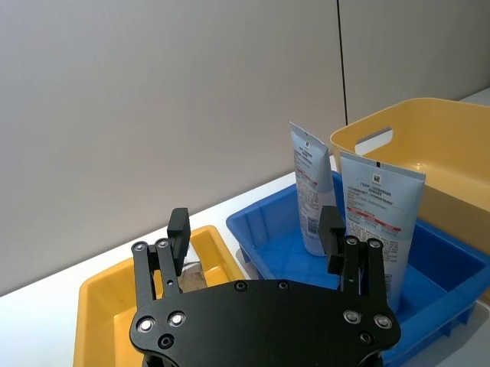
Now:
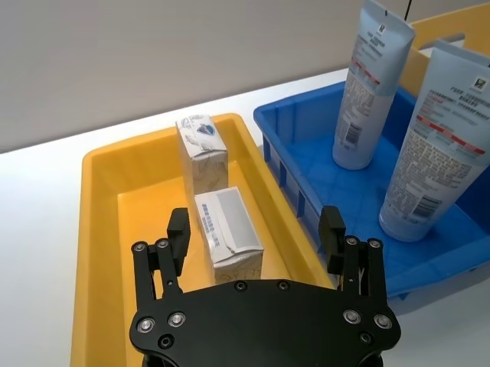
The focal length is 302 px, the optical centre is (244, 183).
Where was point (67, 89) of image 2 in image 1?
[67, 227]
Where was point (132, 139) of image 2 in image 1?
[123, 263]
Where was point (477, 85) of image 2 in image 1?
[375, 180]
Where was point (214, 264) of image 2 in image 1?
out of view
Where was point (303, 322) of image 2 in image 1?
on the gripper
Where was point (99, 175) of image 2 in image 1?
[94, 301]
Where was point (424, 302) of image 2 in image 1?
out of view
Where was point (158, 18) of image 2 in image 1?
[140, 159]
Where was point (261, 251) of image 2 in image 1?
hidden
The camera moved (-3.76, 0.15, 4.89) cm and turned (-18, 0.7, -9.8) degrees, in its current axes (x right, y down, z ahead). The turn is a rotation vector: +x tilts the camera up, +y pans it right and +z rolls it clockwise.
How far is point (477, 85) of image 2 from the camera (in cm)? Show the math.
Same point in image 1: (375, 180)
Lens distortion: small
Without the rotation = (375, 180) rotated by (18, -0.7, 9.8) degrees = (383, 106)
Disparity in x = 383 − 477 = -94 px
Pixels from centre = 383 − 244 = 139 px
Depth = (focal length × move right − pixels from centre × move ahead) / disparity = (302 × (-3.76) − 139 × 4.89) / (-94) = (-1135.52 − 679.71) / (-94) = -1815.23 / (-94) = 19.3 cm
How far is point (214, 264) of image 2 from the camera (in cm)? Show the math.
Same point in image 1: out of view, so can't triangulate
Estimated depth ≈ 19.3 cm
